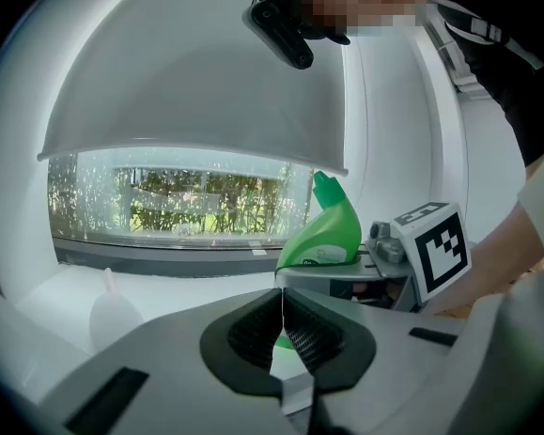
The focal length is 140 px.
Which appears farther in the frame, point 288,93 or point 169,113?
point 288,93

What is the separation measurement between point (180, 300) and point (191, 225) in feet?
1.136

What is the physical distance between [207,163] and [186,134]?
338 mm

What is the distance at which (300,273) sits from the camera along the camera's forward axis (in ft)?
0.373

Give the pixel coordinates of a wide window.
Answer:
(189, 202)

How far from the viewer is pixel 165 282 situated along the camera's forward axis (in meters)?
0.292

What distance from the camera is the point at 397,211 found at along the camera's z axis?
234 millimetres

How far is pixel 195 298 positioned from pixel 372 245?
0.343 metres

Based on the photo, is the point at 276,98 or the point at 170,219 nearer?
the point at 276,98

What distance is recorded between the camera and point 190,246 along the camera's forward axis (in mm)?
420

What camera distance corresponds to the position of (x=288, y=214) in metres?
0.607

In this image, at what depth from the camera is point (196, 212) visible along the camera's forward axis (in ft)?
1.797

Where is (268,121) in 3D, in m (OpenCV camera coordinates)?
(-0.010, -0.188, 0.249)

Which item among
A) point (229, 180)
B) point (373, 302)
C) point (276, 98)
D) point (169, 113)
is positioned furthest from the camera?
point (229, 180)

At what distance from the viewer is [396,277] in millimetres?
84

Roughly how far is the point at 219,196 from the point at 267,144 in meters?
0.378

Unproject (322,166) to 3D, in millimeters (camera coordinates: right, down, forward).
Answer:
(115, -117, 302)

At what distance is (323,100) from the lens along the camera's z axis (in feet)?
0.905
